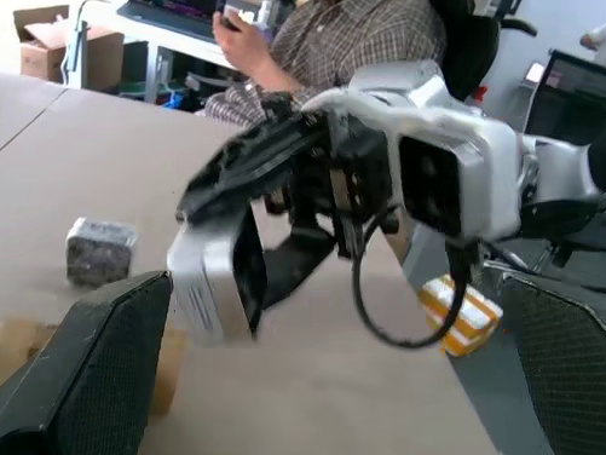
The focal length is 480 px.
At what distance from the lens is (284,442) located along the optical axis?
0.246 m

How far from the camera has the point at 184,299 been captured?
0.154 meters

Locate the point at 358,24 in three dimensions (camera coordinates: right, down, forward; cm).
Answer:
(10.8, -39.4, 94.6)

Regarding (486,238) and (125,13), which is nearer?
(486,238)

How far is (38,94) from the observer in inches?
22.16

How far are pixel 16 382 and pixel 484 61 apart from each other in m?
1.014

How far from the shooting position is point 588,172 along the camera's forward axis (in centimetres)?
33.5

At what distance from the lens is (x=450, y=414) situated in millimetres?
298

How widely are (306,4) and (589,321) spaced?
3.638 ft

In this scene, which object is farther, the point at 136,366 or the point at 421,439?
the point at 421,439

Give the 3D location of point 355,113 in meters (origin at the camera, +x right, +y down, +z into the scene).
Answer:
(0.022, -0.049, 0.209)

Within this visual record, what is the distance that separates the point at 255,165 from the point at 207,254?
39mm

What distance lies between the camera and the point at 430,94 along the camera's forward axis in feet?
0.835

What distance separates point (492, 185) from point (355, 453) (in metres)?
0.162

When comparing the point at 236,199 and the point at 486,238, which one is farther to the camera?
the point at 486,238

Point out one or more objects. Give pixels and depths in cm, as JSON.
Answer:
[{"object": "seated person", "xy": [325, 27], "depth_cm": 98.0}]

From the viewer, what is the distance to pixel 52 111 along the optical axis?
0.536 metres

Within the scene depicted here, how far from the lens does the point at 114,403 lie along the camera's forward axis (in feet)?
0.230
